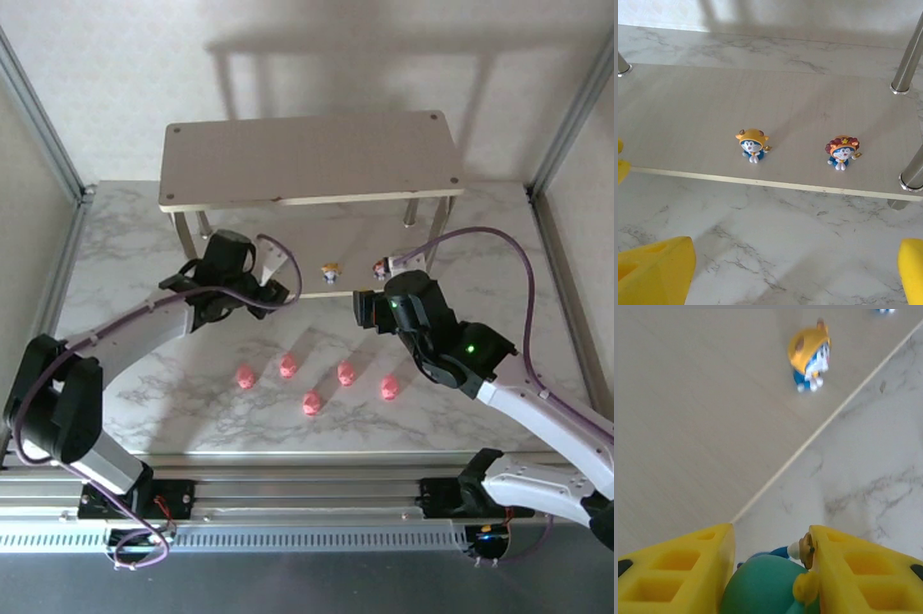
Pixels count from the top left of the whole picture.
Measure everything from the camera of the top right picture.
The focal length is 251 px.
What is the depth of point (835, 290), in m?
0.294
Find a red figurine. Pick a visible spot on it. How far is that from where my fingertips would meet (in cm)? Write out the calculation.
Where the fingertips would meet: at (795, 251), depth ~ 9.3 cm
Red figurine: at (842, 152), depth ~ 27.9 cm
Ahead = object depth - fingertip depth = 27.9 - 9.3 = 18.6 cm
Right of the fingertips ~ 5.3 cm
Down from the fingertips ~ -3.8 cm
Total distance = sqrt(ahead**2 + right**2 + down**2) = sqrt(18.6**2 + 5.3**2 + (-3.8)**2) = 19.7 cm
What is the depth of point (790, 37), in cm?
56.4
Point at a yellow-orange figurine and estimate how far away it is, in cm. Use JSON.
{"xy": [752, 144], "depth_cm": 28.8}
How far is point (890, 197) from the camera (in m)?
0.295
